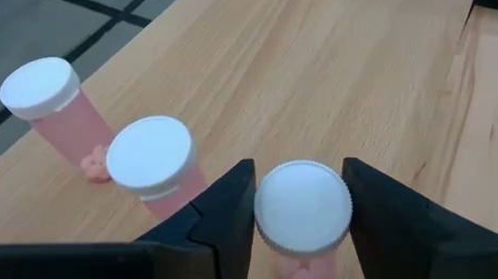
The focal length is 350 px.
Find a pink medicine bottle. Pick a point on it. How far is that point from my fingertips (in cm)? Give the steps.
Where the fingertips would meet: at (298, 175), depth ≈ 11.0 cm
Pink medicine bottle: at (43, 98), depth ≈ 12.5 cm
Ahead = object depth - fingertip depth = 12.5 - 11.0 = 1.5 cm
Right of the fingertips ≈ -9.0 cm
Down from the fingertips ≈ -2.5 cm
Straight-line distance = √(ahead² + right² + down²) = √(1.5² + (-9.0)² + (-2.5)²) = 9.5 cm
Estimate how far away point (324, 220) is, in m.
0.089
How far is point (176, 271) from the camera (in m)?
0.041
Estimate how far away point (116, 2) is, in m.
1.936
